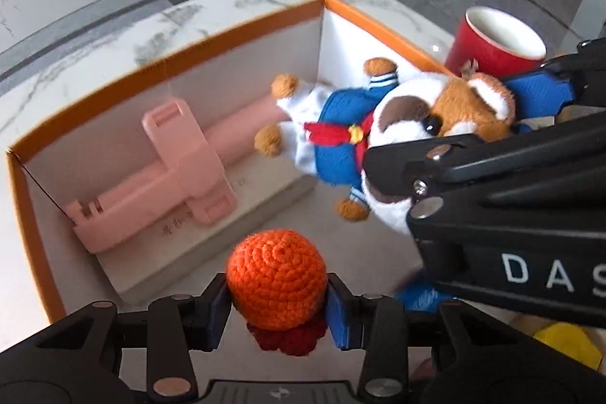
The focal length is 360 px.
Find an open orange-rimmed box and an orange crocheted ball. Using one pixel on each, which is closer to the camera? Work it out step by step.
Open orange-rimmed box: pixel (182, 60), depth ≈ 18.6 cm
Orange crocheted ball: pixel (277, 278), depth ≈ 12.5 cm
Comparison: 12.5 < 18.6
Answer: orange crocheted ball
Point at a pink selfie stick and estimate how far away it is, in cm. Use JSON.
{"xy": [177, 173], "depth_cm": 19.6}
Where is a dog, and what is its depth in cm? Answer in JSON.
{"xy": [399, 125], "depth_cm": 12.6}
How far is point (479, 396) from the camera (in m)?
0.052
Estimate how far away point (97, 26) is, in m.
1.134
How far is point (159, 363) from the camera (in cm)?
6.8
